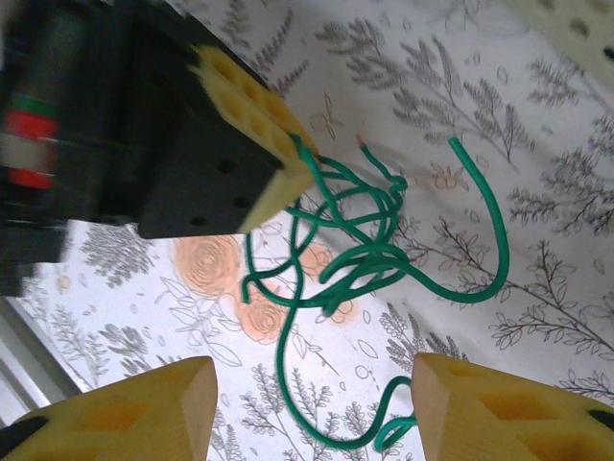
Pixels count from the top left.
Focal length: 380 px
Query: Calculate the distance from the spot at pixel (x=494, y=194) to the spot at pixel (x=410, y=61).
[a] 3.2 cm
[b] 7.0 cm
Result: b
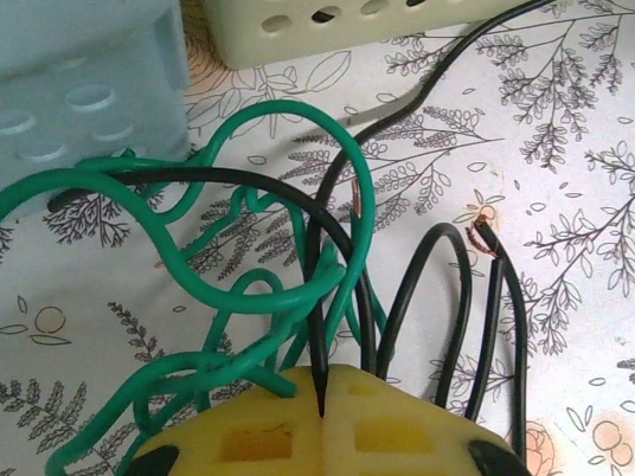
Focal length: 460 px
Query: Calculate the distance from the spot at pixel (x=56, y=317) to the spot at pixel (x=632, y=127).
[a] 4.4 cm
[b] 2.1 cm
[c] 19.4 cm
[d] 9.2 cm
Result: c
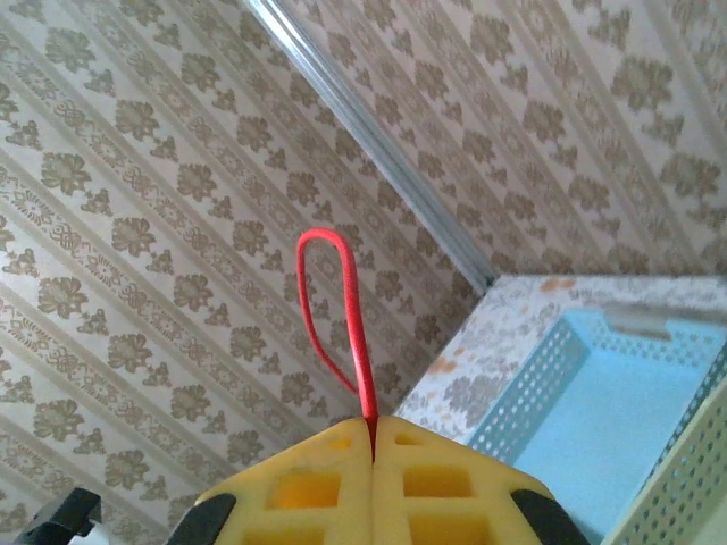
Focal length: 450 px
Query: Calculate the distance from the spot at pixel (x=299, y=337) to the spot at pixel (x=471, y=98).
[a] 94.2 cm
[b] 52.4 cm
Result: b
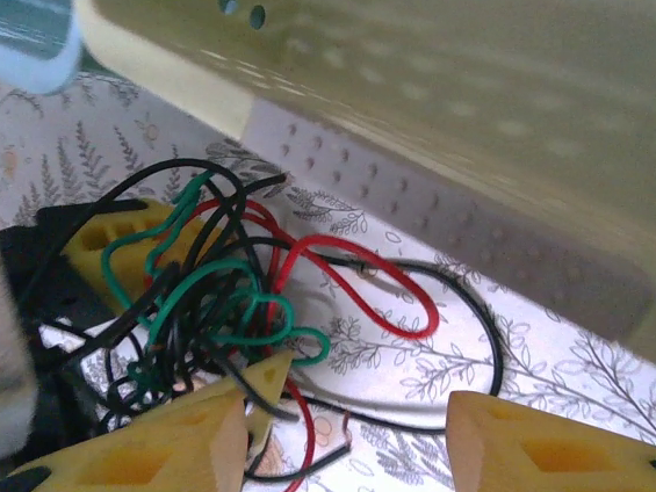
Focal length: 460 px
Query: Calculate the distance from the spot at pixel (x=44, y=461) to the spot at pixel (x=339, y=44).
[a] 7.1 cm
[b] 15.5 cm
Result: b
